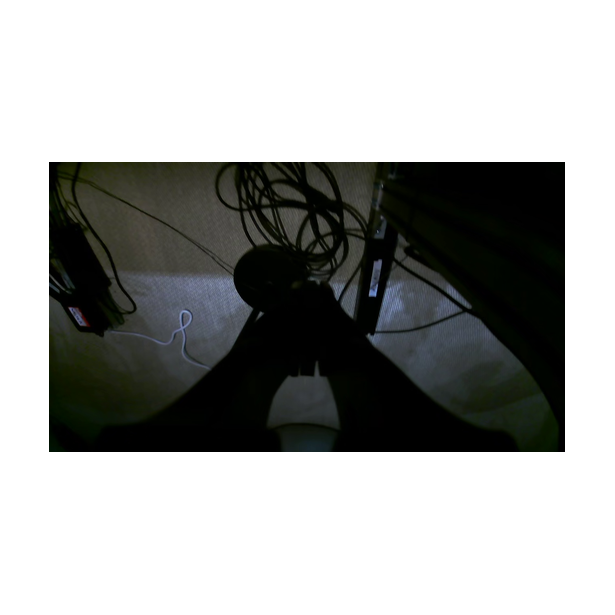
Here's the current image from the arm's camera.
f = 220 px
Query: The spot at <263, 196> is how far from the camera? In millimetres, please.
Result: 612
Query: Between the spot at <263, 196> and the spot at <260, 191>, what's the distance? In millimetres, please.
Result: 15
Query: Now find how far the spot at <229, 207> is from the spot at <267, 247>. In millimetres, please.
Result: 150
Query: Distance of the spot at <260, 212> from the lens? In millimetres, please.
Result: 636
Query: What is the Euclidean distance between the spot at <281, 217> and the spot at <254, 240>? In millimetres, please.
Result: 112
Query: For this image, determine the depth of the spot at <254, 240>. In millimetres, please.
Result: 685
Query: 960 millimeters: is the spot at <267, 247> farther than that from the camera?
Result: No
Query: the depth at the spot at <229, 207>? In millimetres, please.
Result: 627
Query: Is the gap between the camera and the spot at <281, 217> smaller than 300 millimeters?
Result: No
